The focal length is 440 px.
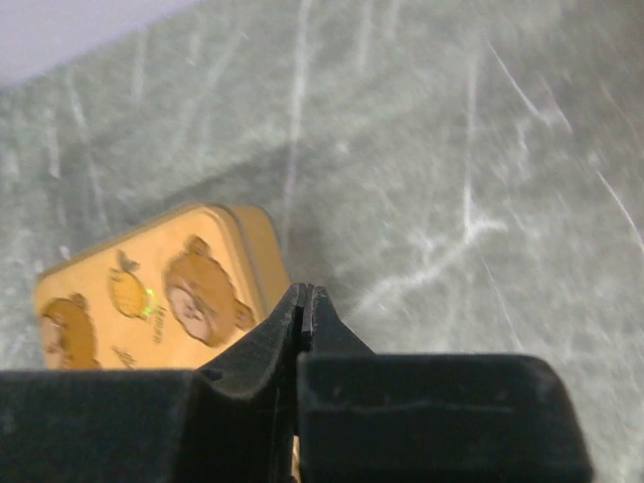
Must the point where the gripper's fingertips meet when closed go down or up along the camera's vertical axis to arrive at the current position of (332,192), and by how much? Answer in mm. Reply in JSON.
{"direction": "up", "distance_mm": 50}

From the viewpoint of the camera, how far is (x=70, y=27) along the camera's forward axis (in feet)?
1.122

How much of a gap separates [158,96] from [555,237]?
299 mm

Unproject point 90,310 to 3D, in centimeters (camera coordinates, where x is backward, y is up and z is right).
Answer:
(-28.7, -4.5, -15.2)

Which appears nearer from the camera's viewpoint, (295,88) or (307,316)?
(307,316)

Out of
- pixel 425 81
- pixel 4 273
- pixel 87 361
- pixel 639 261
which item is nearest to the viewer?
pixel 639 261

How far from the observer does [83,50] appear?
371 mm

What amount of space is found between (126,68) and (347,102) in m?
0.199

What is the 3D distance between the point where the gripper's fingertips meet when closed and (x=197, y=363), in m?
0.137

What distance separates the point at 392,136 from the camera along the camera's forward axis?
0.267 metres

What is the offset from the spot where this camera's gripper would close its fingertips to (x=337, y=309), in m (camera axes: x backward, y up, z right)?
(-0.136, -0.026, 0.015)

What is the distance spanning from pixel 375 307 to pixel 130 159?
0.234 metres

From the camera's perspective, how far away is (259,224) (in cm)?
27.7

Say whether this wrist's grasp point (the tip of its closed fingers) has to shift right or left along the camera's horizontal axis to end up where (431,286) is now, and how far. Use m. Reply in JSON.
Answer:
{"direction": "right", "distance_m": 0.070}

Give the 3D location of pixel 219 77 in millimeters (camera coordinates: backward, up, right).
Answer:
(-317, 119, -74)

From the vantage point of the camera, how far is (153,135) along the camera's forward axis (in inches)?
13.59

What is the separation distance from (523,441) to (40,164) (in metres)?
0.469

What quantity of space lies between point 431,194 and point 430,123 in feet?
0.139

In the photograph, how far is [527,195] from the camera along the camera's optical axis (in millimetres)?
238

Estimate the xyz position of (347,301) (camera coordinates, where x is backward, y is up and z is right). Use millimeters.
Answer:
(-283, -39, 17)

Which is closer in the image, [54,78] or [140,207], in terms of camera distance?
[140,207]

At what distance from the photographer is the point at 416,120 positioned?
0.261 m

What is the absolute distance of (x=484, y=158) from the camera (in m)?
0.246

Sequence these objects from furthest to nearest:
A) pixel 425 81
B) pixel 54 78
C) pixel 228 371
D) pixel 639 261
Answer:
pixel 54 78, pixel 425 81, pixel 639 261, pixel 228 371

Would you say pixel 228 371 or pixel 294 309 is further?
pixel 294 309

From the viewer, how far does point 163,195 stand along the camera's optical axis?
13.49 inches

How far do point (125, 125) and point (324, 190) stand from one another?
0.188 metres
